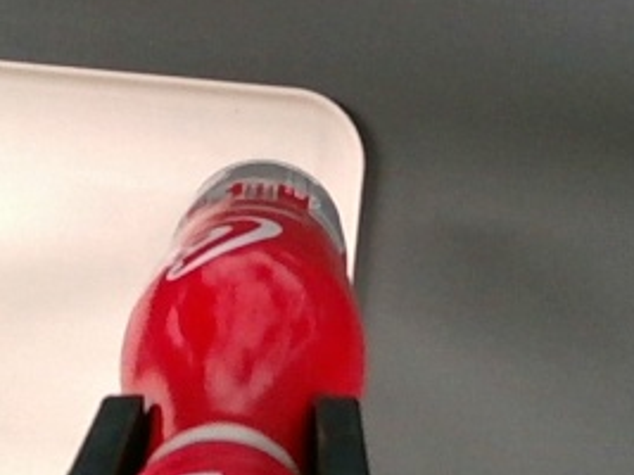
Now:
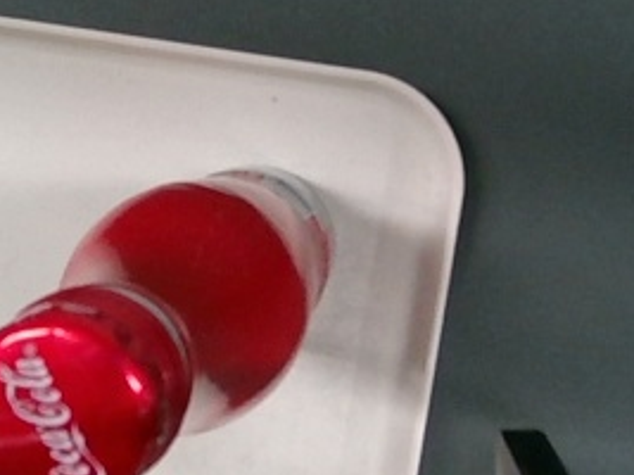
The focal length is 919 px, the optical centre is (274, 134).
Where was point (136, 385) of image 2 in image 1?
moved
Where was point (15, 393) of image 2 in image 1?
moved
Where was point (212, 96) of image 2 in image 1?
[194, 111]
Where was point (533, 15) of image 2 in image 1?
[407, 44]
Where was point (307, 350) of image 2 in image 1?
hidden
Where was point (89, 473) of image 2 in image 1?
moved
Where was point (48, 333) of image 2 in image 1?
moved
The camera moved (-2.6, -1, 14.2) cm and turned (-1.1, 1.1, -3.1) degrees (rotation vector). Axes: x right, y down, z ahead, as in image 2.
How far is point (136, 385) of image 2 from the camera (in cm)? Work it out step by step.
Match in image 1: it moved, so can't triangulate
Estimated depth: about 12.0 cm
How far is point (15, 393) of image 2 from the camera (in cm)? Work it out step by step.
Match in image 1: it moved, so can't triangulate
Estimated depth: about 12.0 cm
